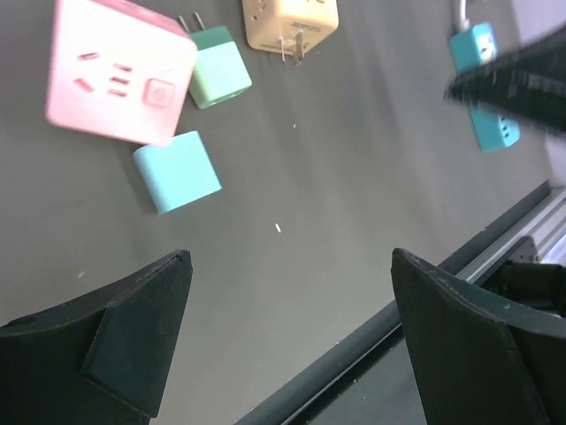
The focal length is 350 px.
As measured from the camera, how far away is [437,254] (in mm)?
403

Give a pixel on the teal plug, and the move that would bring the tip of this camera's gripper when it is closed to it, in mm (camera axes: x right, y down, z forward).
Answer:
(177, 172), offset (-70, -45, 68)

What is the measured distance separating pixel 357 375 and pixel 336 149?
0.699 ft

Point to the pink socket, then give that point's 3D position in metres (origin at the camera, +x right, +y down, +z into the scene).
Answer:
[118,75], at (-0.083, -0.067, 0.168)

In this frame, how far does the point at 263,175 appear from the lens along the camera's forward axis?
0.282 m

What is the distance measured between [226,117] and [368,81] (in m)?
0.174

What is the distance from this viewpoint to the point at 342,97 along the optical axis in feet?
1.112

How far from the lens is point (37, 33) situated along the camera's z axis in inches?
8.03

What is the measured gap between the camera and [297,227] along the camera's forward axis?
29.6 cm

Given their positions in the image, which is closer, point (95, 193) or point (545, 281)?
point (95, 193)

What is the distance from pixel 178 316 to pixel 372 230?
0.249 metres

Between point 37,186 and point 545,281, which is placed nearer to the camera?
point 37,186

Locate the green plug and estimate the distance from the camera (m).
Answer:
[218,78], 0.239 m

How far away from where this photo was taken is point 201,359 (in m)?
0.242

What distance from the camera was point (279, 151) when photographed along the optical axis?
0.293 m

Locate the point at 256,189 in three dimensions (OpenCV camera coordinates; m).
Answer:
(-0.025, -0.019, 0.277)

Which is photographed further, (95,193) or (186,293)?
(95,193)

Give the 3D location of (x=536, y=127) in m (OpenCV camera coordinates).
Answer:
(0.149, -0.051, 0.204)

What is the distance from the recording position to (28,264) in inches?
7.57

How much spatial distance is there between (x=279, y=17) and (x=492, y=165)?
1.301ft
